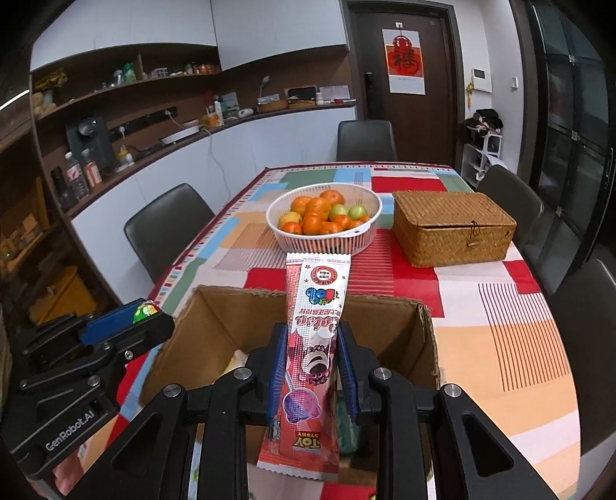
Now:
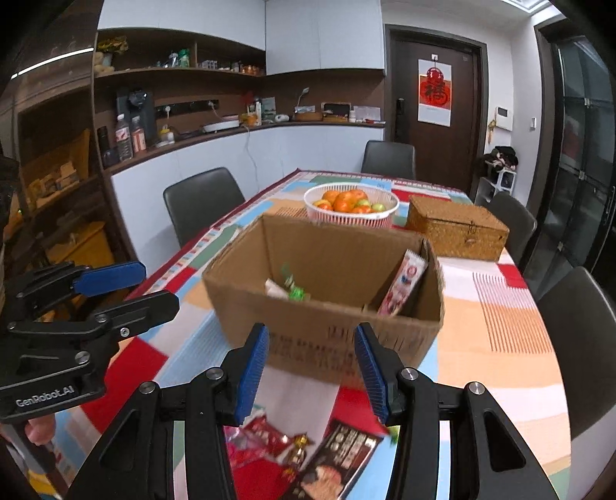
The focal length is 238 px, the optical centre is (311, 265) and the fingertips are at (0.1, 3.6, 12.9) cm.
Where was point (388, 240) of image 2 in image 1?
[370, 308]
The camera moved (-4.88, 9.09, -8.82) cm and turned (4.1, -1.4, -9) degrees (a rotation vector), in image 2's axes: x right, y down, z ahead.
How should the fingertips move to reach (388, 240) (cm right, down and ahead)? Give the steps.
In image 1: (370, 308)
Lens distortion: small
With the camera's turn undone = (370, 308) rotated by (-4.1, 1.4, 9) degrees = (368, 336)
Disparity in y = 336 − 240 = 96 px
Pixels from centre = 336 − 265 = 71 px
Depth = (focal length × move down − pixels from centre × move ahead) ÷ disparity = (238 × 9.09 − 71 × (-8.82)) ÷ 96 = (2163.42 − (-626.22)) ÷ 96 = 2789.64 ÷ 96 = 29.1 cm
Right of the camera ≈ 9.8 cm
Down from the camera ≈ -3.2 cm
Offset = (right, down, depth) − fingertips = (9.8, -3.2, 29.1) − (0.1, 3.6, 12.9) = (9.7, -6.8, 16.2) cm
Between the fingers? no
